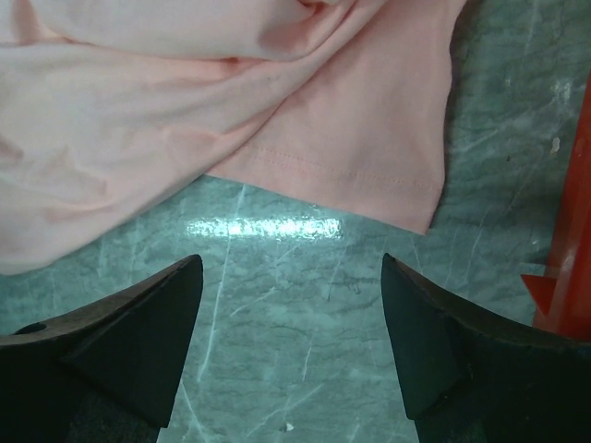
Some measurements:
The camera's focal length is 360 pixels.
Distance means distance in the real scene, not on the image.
Operator: From the spot at pixel (81, 44), how far is the spot at pixel (333, 420)?
Robot: About 12.5 inches.
Operator: From the spot at pixel (361, 368), how far is the spot at pixel (168, 373)?
Robot: About 6.6 inches.
Operator: From the spot at pixel (21, 22), how far is the spot at pixel (40, 419)?
Robot: About 11.5 inches.
Operator: Please identify which of the spot at pixel (333, 420) and the spot at pixel (40, 419) is nearest the camera.
Robot: The spot at pixel (40, 419).
